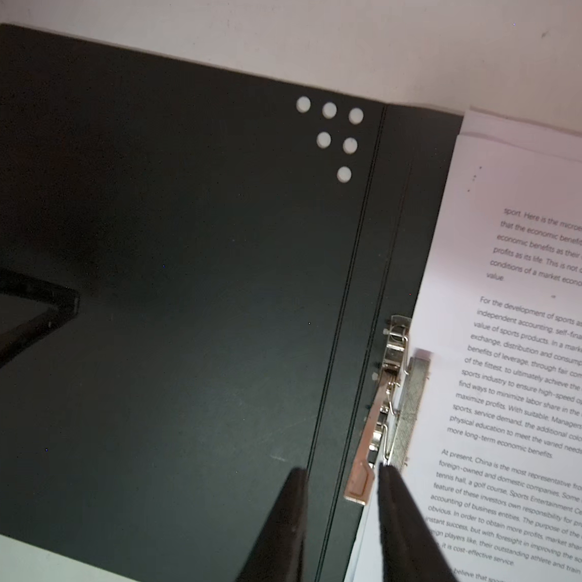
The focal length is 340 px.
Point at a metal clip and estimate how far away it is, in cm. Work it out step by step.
Position in the image: (392, 374)
Edge pixels: (358, 502), (405, 316)
Size in pixels = √((405 - 358)² + (502 - 316)²) = 192 px
Actual size ≈ 10.2 cm
Depth = focal length · actual size / size in pixels = 340 · 10.2 / 192 = 18.1 cm
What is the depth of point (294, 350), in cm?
20.0
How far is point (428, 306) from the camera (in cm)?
18.9
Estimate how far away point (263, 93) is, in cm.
19.0
